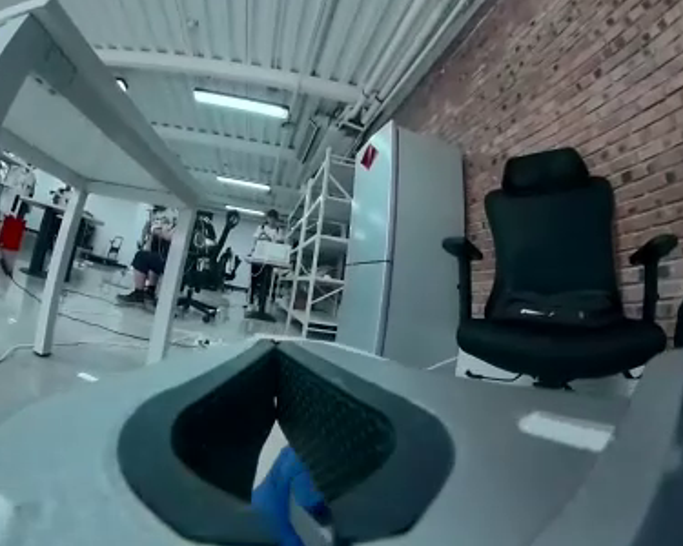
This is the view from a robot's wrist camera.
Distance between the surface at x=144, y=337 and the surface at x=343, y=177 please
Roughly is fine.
Approx. 248 cm
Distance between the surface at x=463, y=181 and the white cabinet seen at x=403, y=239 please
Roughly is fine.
Approx. 67 cm
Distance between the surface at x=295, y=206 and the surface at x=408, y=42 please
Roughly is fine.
Approx. 316 cm
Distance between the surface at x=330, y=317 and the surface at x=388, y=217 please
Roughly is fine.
Approx. 188 cm
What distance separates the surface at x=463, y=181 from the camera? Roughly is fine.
Approx. 170 cm
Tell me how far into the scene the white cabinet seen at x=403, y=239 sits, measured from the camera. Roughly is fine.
Approx. 144 cm
